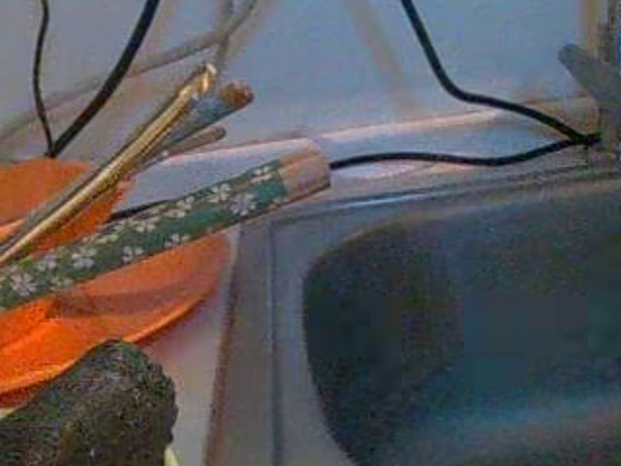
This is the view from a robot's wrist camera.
**Please tell me whether the spot at column 202, row 26 or the spot at column 319, row 443 is farther from the camera.
A) the spot at column 202, row 26
B) the spot at column 319, row 443**
A

**Range to the spot at column 530, row 315?
A) 107.8 cm
B) 49.0 cm**
B

**At what distance from the camera does the spot at column 363, row 270 appear?
A) 371.7 cm
B) 45.1 cm
C) 184.1 cm
D) 91.1 cm**
B

**How far are the spot at column 530, row 315 and the spot at column 319, row 443 from each other?
A) 29.2 cm
B) 17.7 cm
C) 79.0 cm
D) 48.0 cm**
A

